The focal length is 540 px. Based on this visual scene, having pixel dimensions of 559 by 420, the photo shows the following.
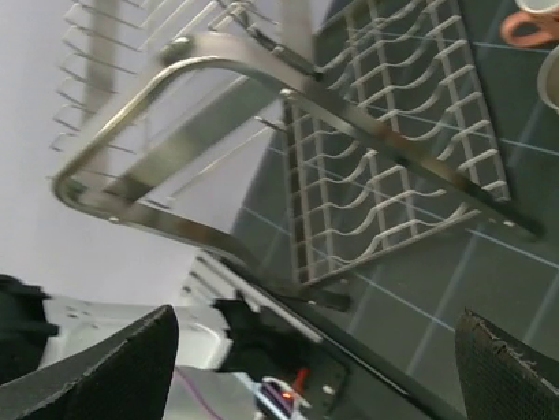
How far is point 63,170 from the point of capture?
36.9 centimetres

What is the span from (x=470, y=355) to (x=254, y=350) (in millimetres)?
526

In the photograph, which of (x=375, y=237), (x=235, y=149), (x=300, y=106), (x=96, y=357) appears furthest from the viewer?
(x=235, y=149)

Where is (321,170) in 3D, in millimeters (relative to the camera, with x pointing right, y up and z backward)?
(59, 53, -735)

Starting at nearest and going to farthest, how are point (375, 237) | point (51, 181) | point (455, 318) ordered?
point (51, 181)
point (455, 318)
point (375, 237)

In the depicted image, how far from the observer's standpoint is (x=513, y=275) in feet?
1.773

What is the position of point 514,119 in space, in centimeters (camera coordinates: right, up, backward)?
(26.7, 10.2, -59.4)

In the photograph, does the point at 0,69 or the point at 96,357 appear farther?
the point at 0,69

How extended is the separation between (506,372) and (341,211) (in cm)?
59.6

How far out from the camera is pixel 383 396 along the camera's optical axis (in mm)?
609

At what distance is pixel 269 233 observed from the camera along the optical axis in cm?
85.1

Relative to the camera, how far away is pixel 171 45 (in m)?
0.296

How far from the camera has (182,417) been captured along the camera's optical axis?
87.2 cm

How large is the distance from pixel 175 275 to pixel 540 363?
2.946ft

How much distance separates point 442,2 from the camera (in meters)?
0.702

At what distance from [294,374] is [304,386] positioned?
21mm

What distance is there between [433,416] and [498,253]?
0.628ft

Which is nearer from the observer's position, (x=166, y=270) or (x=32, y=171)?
(x=32, y=171)

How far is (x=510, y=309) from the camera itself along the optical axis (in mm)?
532

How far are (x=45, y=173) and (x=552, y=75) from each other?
653 mm

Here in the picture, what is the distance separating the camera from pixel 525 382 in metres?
0.092

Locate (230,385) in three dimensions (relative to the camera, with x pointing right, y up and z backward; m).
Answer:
(-0.075, -0.268, -0.809)
